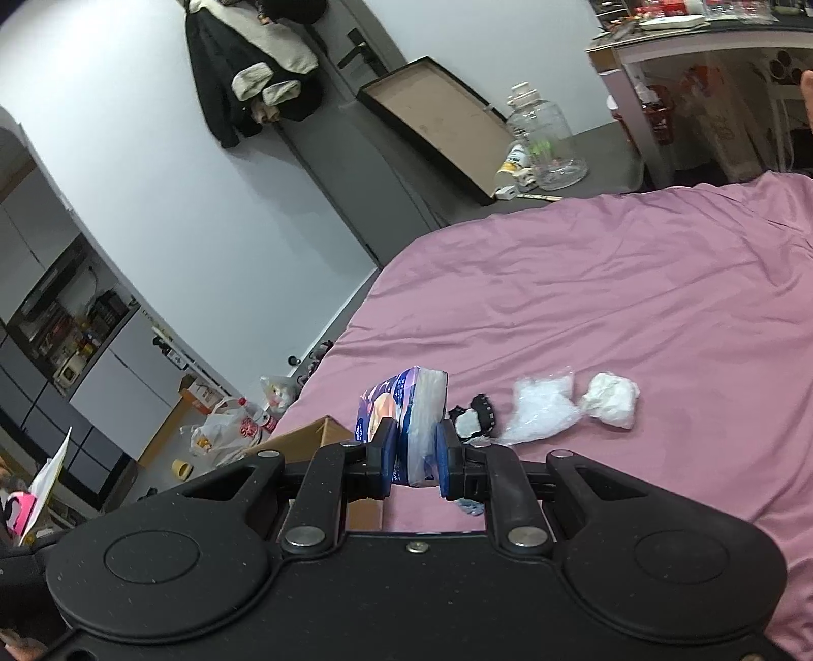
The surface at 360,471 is 22.1cm above the bed.
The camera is 28.5cm above the bed.
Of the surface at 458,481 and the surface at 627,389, the surface at 458,481 is higher.
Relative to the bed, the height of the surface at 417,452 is 19.0cm.
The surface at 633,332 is 0.0cm above the bed.
